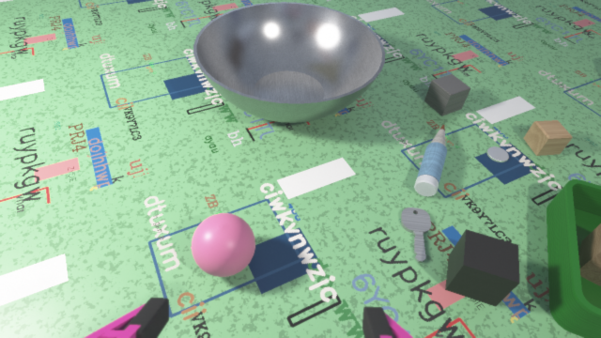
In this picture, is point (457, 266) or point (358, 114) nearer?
point (457, 266)

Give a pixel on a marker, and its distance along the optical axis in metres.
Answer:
[432,165], 0.330 metres

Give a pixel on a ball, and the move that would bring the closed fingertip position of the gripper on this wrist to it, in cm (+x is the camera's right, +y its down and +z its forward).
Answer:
(223, 245), offset (-3.8, 0.2, 12.1)

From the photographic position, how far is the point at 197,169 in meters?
0.339

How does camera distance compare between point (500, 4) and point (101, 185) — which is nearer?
point (101, 185)

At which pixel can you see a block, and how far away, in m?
(483, 268), 0.247 m

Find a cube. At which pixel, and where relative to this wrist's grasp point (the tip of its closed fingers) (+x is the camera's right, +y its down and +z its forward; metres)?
(447,94), offset (0.158, -0.121, 0.264)

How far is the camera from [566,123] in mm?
408

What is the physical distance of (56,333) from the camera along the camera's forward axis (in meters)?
0.241

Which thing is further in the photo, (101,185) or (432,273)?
(101,185)

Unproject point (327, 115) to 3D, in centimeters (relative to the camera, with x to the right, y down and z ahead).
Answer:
(2.4, -4.9, 34.9)

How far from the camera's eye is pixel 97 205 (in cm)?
30.8

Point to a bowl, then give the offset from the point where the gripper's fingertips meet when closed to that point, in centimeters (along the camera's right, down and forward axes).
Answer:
(288, 59), offset (-0.3, -17.2, 32.4)

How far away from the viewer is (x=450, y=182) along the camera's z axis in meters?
0.343

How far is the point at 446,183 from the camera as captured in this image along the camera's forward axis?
0.342 metres

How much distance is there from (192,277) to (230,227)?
0.052m

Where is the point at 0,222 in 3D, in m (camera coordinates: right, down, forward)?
(-0.226, 0.040, 0.293)

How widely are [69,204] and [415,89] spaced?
0.357m

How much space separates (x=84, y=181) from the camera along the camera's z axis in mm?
323

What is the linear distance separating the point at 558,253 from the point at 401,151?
14.7 centimetres

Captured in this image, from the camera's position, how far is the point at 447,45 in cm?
50.5

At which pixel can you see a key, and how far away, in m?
[418,228], 0.304 m

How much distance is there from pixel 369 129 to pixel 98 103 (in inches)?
10.79
